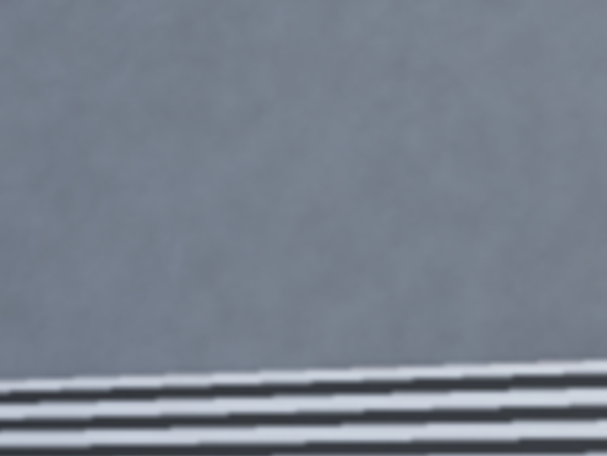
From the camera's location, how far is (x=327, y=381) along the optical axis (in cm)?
46.5

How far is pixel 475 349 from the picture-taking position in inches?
54.91

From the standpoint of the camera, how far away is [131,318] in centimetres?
164.2

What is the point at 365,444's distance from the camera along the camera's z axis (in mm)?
447

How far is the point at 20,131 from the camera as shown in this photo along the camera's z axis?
6.148ft
